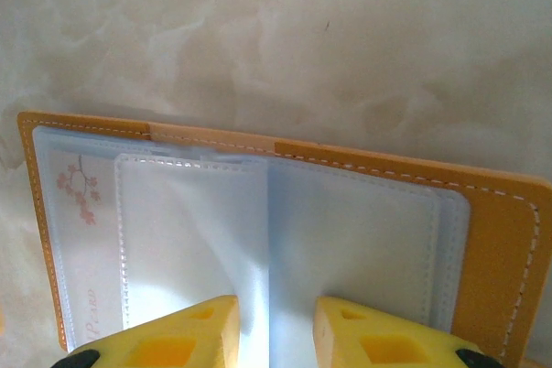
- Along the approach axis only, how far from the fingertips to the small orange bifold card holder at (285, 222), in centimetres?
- 0.6 cm
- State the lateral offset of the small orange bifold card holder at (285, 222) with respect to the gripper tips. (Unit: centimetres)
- Right by 0.1 cm
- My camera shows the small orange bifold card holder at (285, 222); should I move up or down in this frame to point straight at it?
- Up
